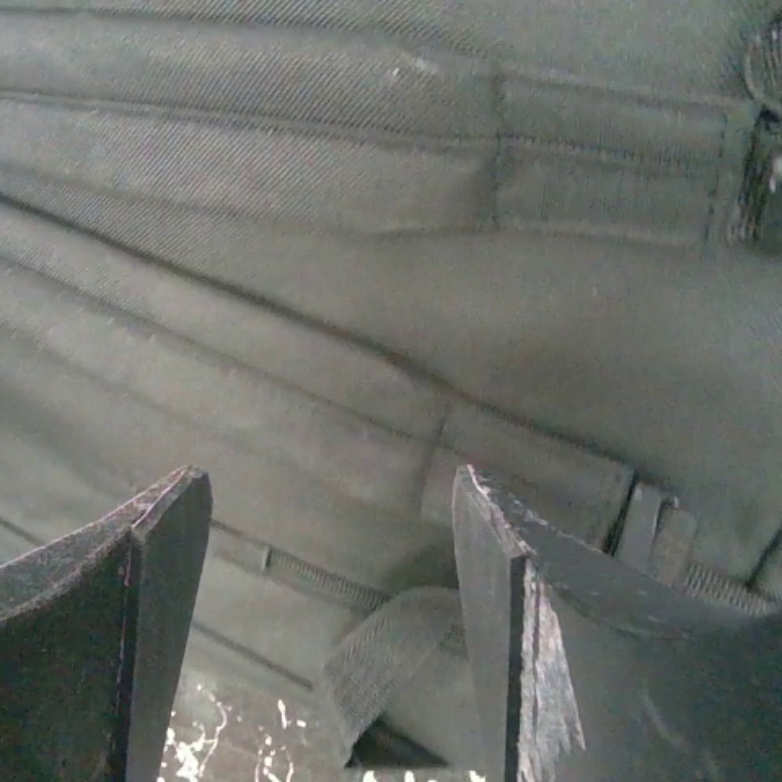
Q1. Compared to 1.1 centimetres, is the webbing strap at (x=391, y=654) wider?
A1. Yes

